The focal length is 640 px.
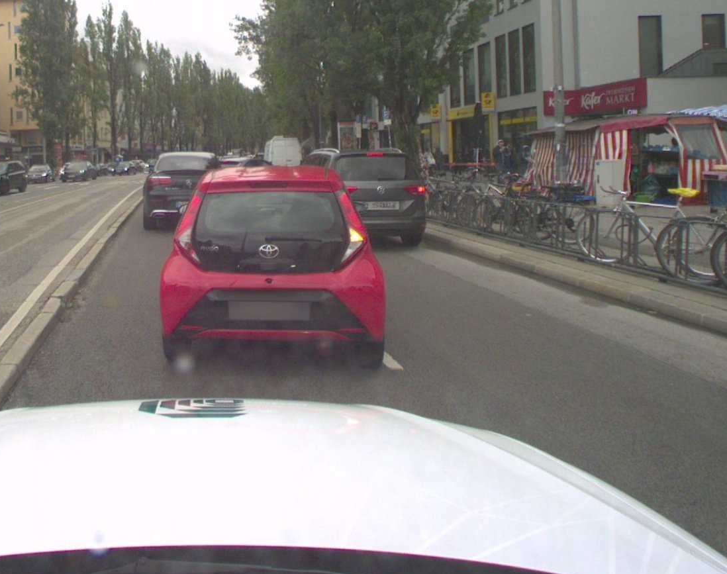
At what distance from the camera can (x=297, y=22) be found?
99.9 feet

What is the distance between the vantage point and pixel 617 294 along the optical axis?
7.71 metres

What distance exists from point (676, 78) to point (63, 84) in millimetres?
58828

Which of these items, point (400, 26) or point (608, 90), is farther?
point (608, 90)

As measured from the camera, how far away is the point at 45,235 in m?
10.9

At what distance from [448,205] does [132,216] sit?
7.58 m

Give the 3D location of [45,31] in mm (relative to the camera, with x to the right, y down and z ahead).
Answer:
(-36088, -28406, 64425)

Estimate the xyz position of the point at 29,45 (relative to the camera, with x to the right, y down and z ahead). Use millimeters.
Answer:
(-36716, -25870, 62084)

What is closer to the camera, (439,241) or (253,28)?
(439,241)

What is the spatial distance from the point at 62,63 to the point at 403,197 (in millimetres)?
68733

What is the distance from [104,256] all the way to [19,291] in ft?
9.54

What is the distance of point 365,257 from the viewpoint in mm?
10040

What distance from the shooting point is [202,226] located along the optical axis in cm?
1351

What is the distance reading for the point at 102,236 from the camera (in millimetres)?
10680

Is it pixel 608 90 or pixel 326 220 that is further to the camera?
pixel 608 90

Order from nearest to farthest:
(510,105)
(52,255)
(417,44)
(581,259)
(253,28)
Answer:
(52,255) < (581,259) < (417,44) < (253,28) < (510,105)

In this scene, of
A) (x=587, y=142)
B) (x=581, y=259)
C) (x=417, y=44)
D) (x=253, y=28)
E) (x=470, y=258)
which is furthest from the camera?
(x=253, y=28)

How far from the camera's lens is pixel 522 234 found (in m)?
10.9

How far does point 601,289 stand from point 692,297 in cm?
88

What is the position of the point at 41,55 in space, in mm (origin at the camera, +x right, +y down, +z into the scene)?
(-35149, -24585, 62273)

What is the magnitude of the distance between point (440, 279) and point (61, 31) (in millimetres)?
71407

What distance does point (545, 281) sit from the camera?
28.2 ft

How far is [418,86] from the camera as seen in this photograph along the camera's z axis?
27574 mm
